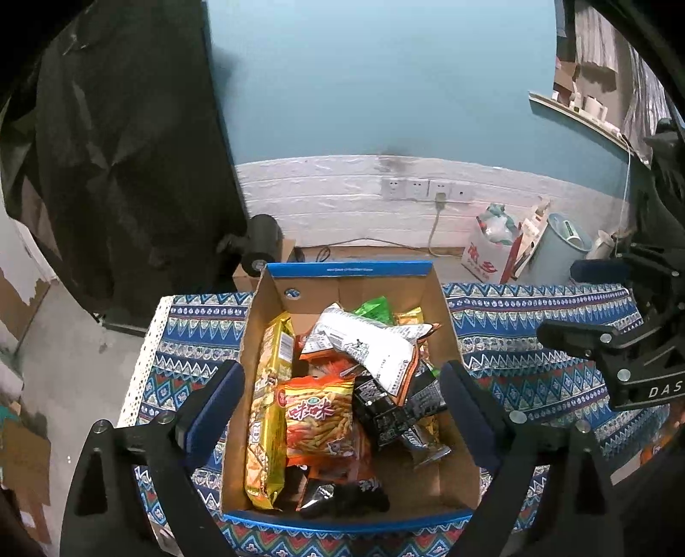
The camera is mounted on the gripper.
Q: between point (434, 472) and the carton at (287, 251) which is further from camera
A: Comparing how far point (434, 472) and the carton at (287, 251) are from the camera, the farther is the carton at (287, 251).
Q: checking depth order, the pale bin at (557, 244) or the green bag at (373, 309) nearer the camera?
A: Comparing the pale bin at (557, 244) and the green bag at (373, 309), the smaller distance from the camera belongs to the green bag.
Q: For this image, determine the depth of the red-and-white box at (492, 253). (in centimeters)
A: The estimated depth of the red-and-white box at (492, 253) from the camera is 78.0 centimeters.
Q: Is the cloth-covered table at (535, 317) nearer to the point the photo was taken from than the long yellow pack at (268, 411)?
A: No.
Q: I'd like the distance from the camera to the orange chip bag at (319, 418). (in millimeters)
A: Looking through the camera, the orange chip bag at (319, 418) is about 207 millimeters away.
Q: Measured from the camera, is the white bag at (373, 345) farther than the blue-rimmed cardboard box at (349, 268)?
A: No.
